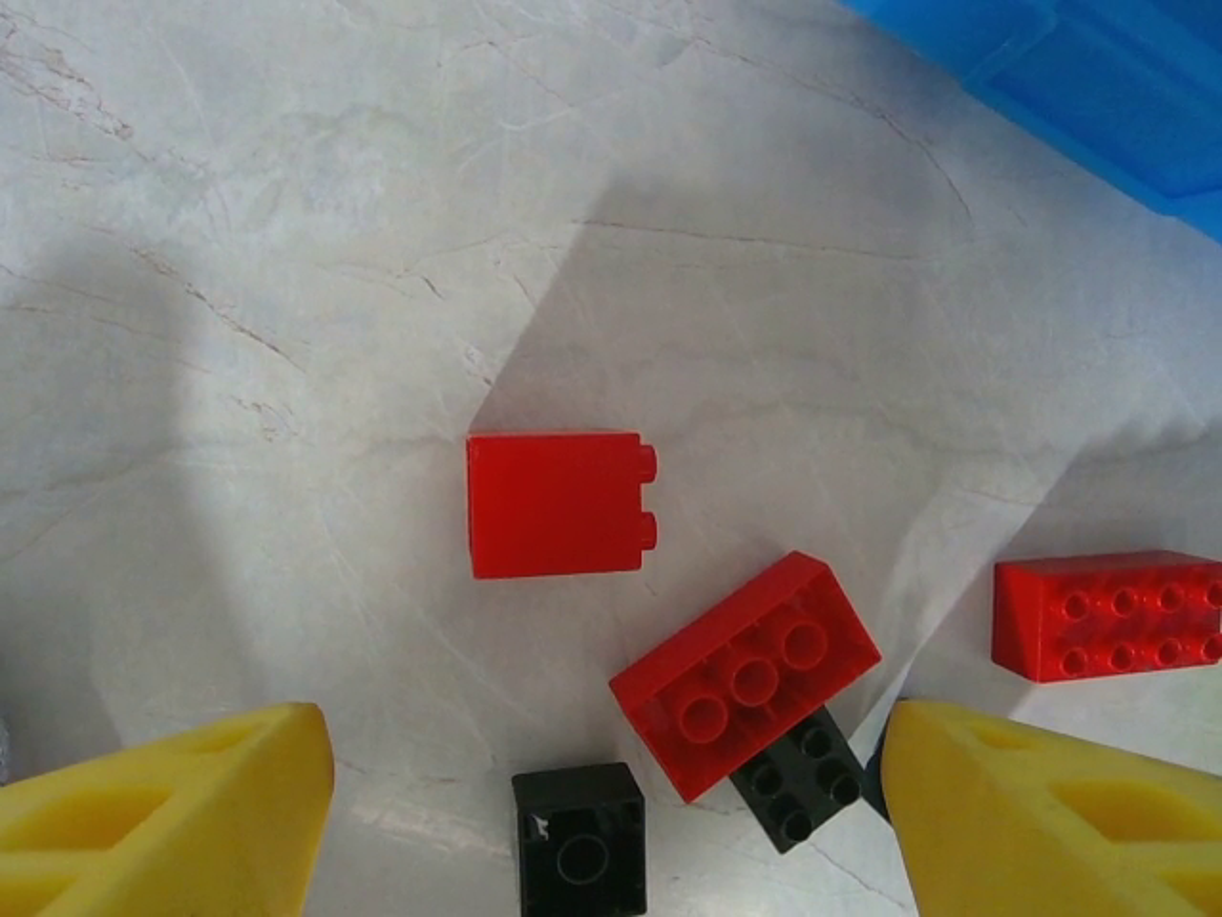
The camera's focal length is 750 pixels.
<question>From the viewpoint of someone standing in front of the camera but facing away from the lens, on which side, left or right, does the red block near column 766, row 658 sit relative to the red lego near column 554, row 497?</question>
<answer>right</answer>
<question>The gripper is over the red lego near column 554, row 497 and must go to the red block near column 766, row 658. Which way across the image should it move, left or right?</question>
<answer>right</answer>
